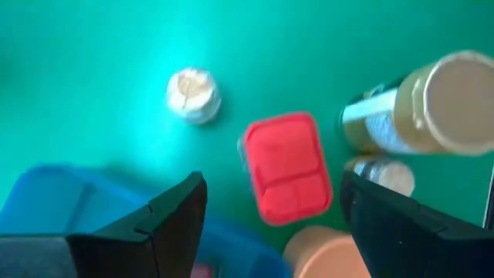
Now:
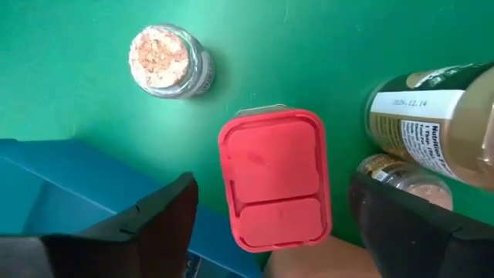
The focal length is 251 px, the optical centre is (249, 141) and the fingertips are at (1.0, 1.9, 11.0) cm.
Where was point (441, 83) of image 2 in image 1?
[384, 89]
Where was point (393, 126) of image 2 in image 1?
[361, 126]
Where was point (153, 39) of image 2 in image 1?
[187, 78]
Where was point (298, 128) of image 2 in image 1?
[299, 124]
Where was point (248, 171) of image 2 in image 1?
[268, 157]
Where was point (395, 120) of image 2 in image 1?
[361, 121]
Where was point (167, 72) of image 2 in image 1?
[197, 99]
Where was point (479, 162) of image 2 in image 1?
[415, 129]
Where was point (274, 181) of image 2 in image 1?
[287, 163]
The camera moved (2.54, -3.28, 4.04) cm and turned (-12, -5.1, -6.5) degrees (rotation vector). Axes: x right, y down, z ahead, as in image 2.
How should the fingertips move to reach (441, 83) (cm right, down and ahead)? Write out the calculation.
Same point in image 1: (384, 89)
Lens distortion: small
Corrected for the turn = (384, 89) rotated by (12, 5.1, 6.5) degrees = (433, 46)
Shift in y = 46 − 83 = -37 px
Pixels from centre = 46 − 141 = -95 px
Depth = (focal length × move down − pixels from centre × move ahead) ÷ shift = (251 × (-3.28) − (-95) × 4.04) ÷ (-37) = (-823.28 − (-383.8)) ÷ (-37) = -439.48 ÷ (-37) = 11.9 cm
Right of the camera ≈ 9.3 cm
Down from the camera ≈ -2.8 cm
From the fingertips = (right, down, depth) − fingertips = (9.3, -2.8, 11.9) − (1.0, 1.9, 11.0) = (8.3, -4.7, 0.9) cm
If I closed now, would that point be between the fingertips? no
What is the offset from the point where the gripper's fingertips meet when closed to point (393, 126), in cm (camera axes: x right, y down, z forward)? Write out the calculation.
Same point in image 1: (361, 126)
Lens distortion: small
Corrected for the turn = (361, 126) rotated by (12, 5.1, 6.5) degrees = (397, 85)
Shift in y = 85 − 126 = -41 px
Pixels from centre = 85 − 141 = -56 px
Depth = (focal length × move down − pixels from centre × move ahead) ÷ shift = (251 × (-3.28) − (-56) × 4.04) ÷ (-41) = (-823.28 − (-226.24)) ÷ (-41) = -597.04 ÷ (-41) = 14.6 cm
Right of the camera = (x − centre x) × depth ÷ focal length = (393 − 249) × 14.6 ÷ 251 = 8.4 cm
Down from the camera = (y − centre y) × depth ÷ focal length = (126 − 141) × 14.6 ÷ 251 = -0.9 cm
From the fingertips = (right, down, depth) − fingertips = (8.4, -0.9, 14.6) − (1.0, 1.9, 11.0) = (7.4, -2.8, 3.6) cm
If I closed now, would that point be between the fingertips? no
